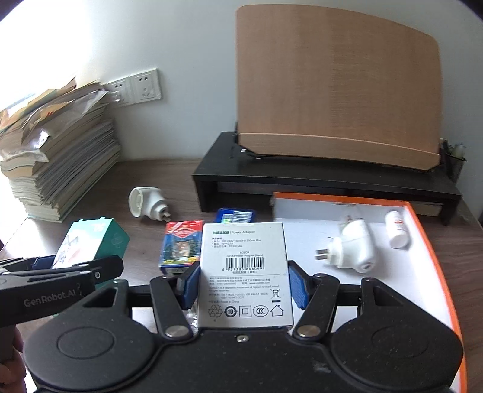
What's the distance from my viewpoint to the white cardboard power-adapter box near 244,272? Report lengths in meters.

The white cardboard power-adapter box near 244,272 sits 0.126 m from the camera.

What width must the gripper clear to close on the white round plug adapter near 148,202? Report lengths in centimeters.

The width of the white round plug adapter near 148,202 is 5.5 cm.

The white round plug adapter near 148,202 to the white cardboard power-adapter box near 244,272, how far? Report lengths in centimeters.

A string stretched from the white round plug adapter near 148,202 to the white cardboard power-adapter box near 244,272 would measure 28.7 cm.

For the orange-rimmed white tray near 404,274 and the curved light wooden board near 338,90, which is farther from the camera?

Looking at the orange-rimmed white tray near 404,274 and the curved light wooden board near 338,90, the one further back is the curved light wooden board.

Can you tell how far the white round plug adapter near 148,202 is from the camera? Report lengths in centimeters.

The range from the camera to the white round plug adapter near 148,202 is 35.9 cm.

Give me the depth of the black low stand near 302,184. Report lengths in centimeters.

In this image, the depth of the black low stand near 302,184 is roughly 32.1 cm.

